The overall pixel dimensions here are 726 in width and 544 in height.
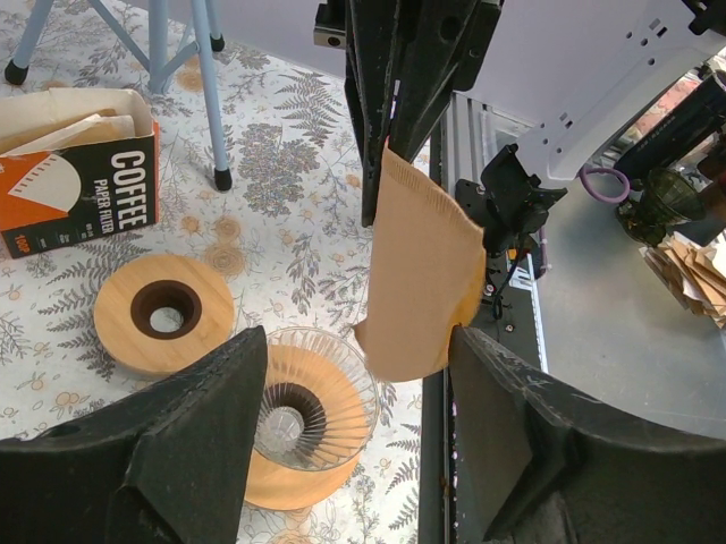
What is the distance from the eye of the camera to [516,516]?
0.281 feet

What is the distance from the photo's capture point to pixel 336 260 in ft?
1.871

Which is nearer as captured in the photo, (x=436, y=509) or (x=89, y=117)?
(x=89, y=117)

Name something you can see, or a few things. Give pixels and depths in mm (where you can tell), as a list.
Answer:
- orange filter box [69, 180]: 408 mm
- wooden ring [120, 323]

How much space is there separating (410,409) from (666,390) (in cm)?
37.9

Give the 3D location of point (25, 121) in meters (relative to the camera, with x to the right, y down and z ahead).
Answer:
(-0.276, -0.123, 0.398)

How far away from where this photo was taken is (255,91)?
677mm

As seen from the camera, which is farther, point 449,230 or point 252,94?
point 252,94

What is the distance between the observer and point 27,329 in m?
0.421

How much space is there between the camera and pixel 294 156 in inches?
25.03

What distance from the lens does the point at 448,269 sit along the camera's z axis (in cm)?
14.9

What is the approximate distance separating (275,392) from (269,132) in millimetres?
393

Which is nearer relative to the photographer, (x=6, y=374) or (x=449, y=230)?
(x=449, y=230)

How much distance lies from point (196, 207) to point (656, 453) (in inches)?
21.63

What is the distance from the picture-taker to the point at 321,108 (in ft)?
2.312

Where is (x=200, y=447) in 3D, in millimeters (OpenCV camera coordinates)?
(-30, 32, 89)

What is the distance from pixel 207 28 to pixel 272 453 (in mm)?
385

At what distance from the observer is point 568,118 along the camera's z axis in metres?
0.485
